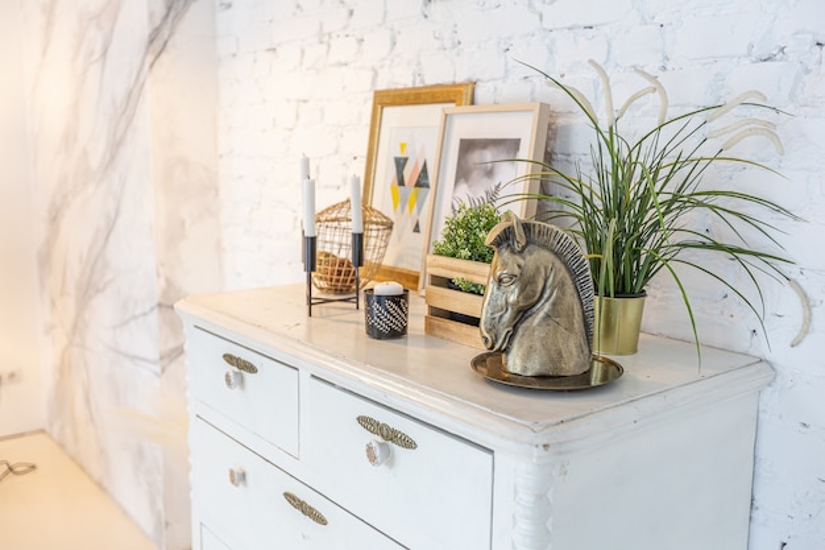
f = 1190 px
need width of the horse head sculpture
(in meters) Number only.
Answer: 0.17
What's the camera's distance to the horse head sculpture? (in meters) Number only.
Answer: 1.82
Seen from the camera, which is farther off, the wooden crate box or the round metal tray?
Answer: wooden crate box
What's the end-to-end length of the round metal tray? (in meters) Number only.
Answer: 0.23
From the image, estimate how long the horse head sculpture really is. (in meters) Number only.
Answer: 0.25
